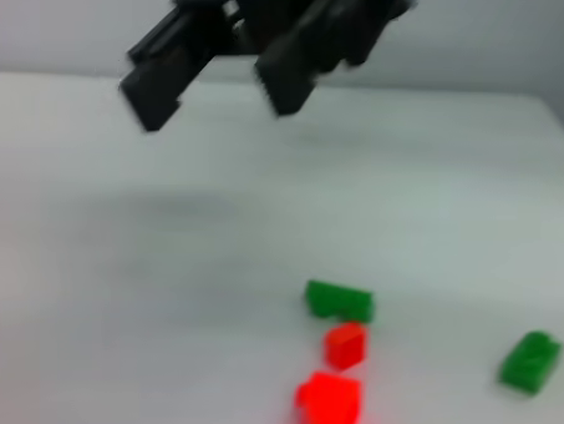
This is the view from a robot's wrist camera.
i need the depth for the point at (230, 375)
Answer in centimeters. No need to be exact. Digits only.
32

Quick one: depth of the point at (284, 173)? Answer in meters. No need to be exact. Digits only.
0.53

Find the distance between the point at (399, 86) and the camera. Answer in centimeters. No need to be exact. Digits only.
77

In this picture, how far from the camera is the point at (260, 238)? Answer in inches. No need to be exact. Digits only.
17

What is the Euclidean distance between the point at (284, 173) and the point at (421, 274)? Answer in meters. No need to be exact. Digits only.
0.16

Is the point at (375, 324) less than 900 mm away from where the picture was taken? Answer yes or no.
Yes

